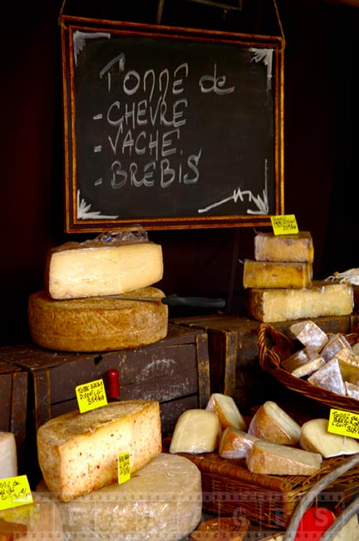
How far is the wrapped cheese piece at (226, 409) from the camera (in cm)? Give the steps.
Edges: (213, 393), (243, 430)
True size ~ 15.4 cm
Size in pixels = sqrt((243 - 213)**2 + (430 - 393)**2) = 48 px
Focal length ~ 710 px
Depth = focal length * true size / size in pixels = 710 * 15.4 / 48 = 227.8 cm
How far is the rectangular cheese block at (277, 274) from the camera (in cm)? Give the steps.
Edges: (242, 274), (312, 274)
True size ~ 27.2 cm
Size in pixels = 312 - 242 = 70 px
Depth = focal length * true size / size in pixels = 710 * 27.2 / 70 = 275.9 cm
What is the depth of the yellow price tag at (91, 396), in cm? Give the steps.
Edges: (76, 400), (105, 391)
True size ~ 8.5 cm
Size in pixels = sqrt((105 - 76)**2 + (400 - 391)**2) = 30 px
Depth = focal length * true size / size in pixels = 710 * 8.5 / 30 = 201.2 cm
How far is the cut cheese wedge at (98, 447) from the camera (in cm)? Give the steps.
Edges: (38, 465), (161, 427)
True size ~ 32.9 cm
Size in pixels = sqrt((161 - 38)**2 + (465 - 427)**2) = 129 px
Depth = focal length * true size / size in pixels = 710 * 32.9 / 129 = 181.1 cm
